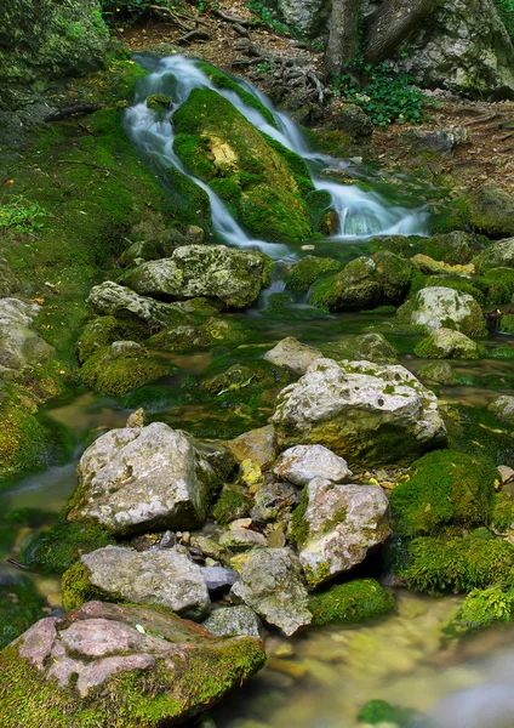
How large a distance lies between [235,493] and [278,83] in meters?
15.0

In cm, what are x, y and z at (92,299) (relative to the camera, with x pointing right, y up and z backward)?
(-194, 77, -716)

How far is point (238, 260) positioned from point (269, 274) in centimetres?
97

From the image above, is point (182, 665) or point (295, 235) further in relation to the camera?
point (295, 235)

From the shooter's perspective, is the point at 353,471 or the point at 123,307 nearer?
the point at 353,471

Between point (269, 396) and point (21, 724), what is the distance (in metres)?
3.66

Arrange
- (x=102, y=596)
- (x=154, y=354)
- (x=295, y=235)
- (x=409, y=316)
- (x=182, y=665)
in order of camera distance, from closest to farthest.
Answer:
(x=182, y=665)
(x=102, y=596)
(x=154, y=354)
(x=409, y=316)
(x=295, y=235)

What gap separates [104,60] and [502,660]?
13.2m

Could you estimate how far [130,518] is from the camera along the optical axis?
3719 millimetres

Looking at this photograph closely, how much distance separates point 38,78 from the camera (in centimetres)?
1102

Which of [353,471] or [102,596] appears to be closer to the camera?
[102,596]

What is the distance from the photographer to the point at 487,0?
18.9m

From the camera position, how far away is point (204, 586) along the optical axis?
10.3 ft

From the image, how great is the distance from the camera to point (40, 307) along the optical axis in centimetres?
699

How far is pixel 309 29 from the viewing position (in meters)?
19.9

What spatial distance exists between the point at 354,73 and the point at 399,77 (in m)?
1.46

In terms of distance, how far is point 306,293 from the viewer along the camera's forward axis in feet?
29.2

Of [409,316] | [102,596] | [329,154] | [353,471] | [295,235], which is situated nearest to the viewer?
[102,596]

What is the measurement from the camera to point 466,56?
18.7 metres

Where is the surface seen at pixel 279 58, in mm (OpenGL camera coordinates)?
(639, 8691, -17297)

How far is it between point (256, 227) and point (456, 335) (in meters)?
5.06

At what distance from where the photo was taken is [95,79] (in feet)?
40.1

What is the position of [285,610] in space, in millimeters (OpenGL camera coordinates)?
(150, -1296, -3188)
